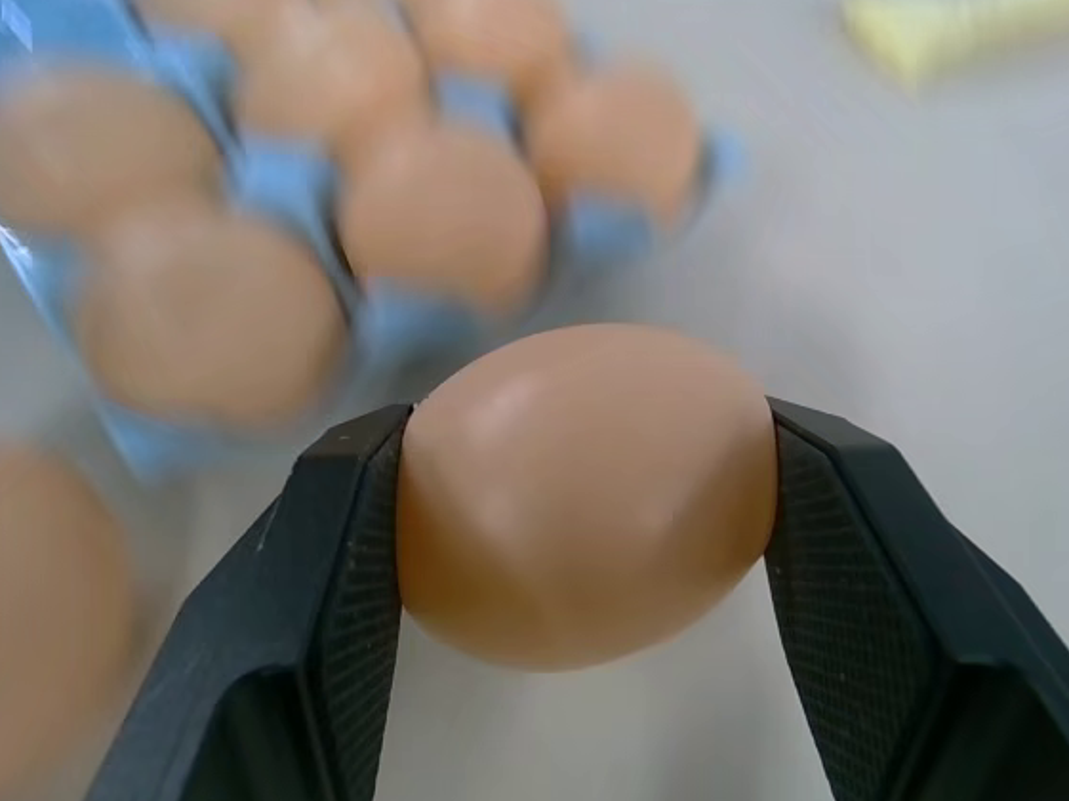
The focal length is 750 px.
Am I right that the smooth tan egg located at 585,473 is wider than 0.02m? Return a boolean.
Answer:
true
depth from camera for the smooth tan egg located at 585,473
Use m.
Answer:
0.081m, roughly.
